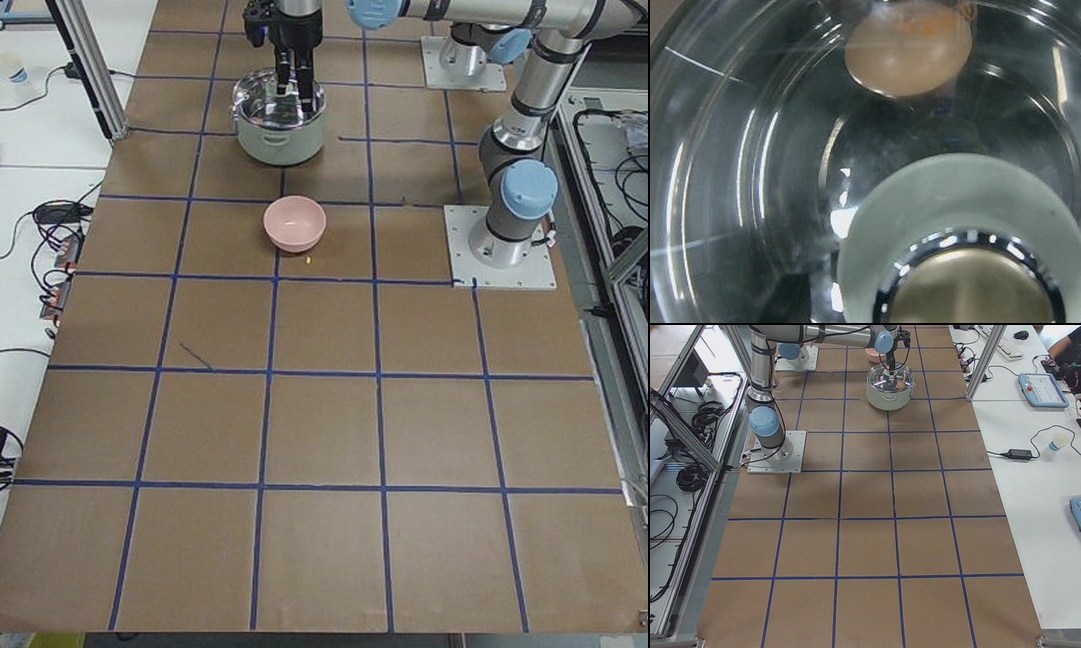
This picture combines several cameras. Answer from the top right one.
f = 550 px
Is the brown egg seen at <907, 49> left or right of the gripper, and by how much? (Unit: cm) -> left by 1.8
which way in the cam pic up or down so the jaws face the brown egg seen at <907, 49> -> up
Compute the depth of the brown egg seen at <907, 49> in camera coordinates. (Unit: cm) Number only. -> 24.5
